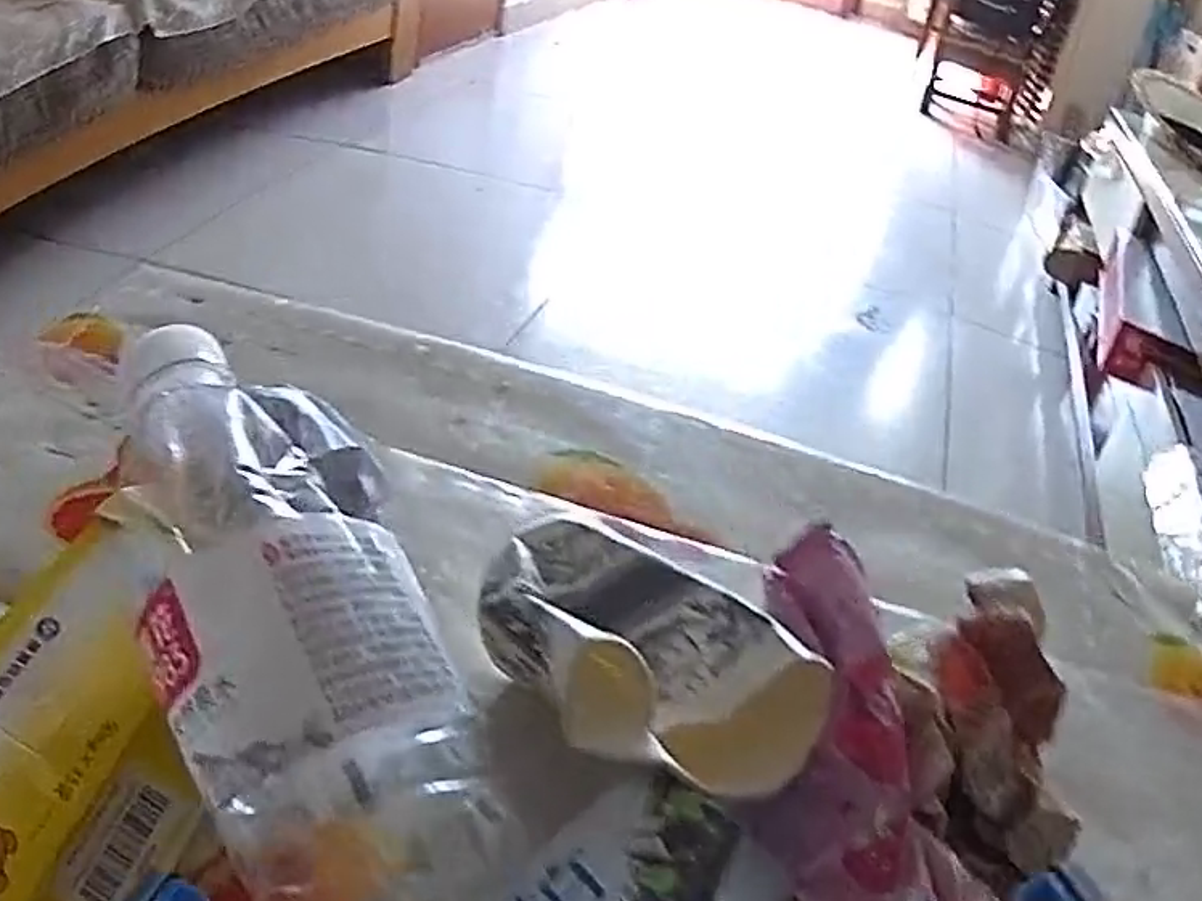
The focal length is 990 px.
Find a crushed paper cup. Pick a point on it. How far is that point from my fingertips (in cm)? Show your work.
Where the fingertips would meet: pixel (624, 865), depth ~ 12.9 cm
Crushed paper cup: pixel (653, 664), depth ~ 23.4 cm
Forward = object depth - fingertip depth = 23.4 - 12.9 = 10.5 cm
Right of the fingertips ~ 0.8 cm
Down from the fingertips ~ -2.0 cm
Straight-line distance = sqrt(forward**2 + right**2 + down**2) = sqrt(10.5**2 + 0.8**2 + (-2.0)**2) = 10.7 cm
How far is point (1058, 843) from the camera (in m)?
0.23
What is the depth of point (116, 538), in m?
0.22
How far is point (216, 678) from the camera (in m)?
0.18
